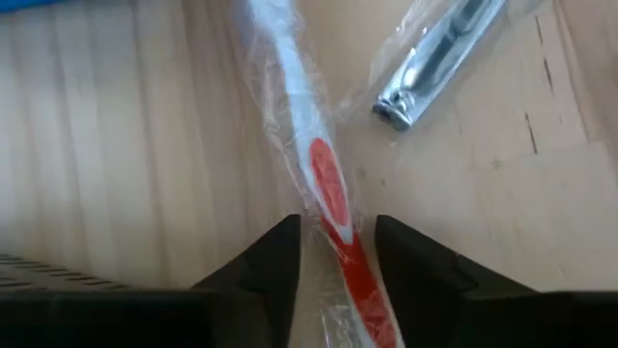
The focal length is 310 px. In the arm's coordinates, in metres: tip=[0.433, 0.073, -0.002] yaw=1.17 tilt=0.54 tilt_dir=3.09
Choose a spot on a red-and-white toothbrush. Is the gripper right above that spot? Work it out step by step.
Red-and-white toothbrush: at (314, 159)
Where the gripper would land: (340, 231)
Offset right in the picture ≈ -0.010 m
Offset up in the picture ≈ 0.025 m
Picture right, in the arm's axes = (cos(yaw), sin(yaw)) = (cos(1.17), sin(1.17)) = (0.390, 0.921)
Picture up, in the arm's axes = (-sin(yaw), cos(yaw)) = (-0.921, 0.390)
Move = offset right × picture right + offset up × picture up = -0.010 × (0.390, 0.921) + 0.025 × (-0.921, 0.390) = (-0.027, 0.001) m
Target = tip + move = (0.433, 0.073) + (-0.027, 0.001) = (0.406, 0.074) m
Distance to move = √((-0.027)² + 0.001²) = 0.027 m
Lined up (within 0.02 m)? 0.027 ≥ 0.02, so no
